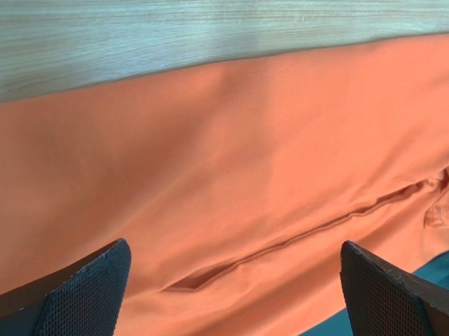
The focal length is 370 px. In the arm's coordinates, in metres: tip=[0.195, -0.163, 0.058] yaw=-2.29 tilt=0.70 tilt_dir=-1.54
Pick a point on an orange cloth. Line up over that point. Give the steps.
Orange cloth: pixel (244, 162)
Going straight down, the gripper lands at: (180, 201)
Gap right in the image: about 0.040 m
Gap up in the image: about 0.015 m
Image right, in the arm's axes = (cos(yaw), sin(yaw)) = (cos(-2.29), sin(-2.29)) = (-0.659, -0.752)
Image up, in the arm's axes = (-sin(yaw), cos(yaw)) = (0.752, -0.659)
Move = gap right * image right + gap up * image up = 0.040 * (-0.659, -0.752) + 0.015 * (0.752, -0.659) = (-0.015, -0.040) m
New position = tip + move = (0.195, -0.163) + (-0.015, -0.040) = (0.180, -0.203) m
Distance to move = sqrt((-0.015)^2 + (-0.040)^2) = 0.043 m
Lined up to begin with (within 0.02 m)? 0.043 >= 0.02, so no
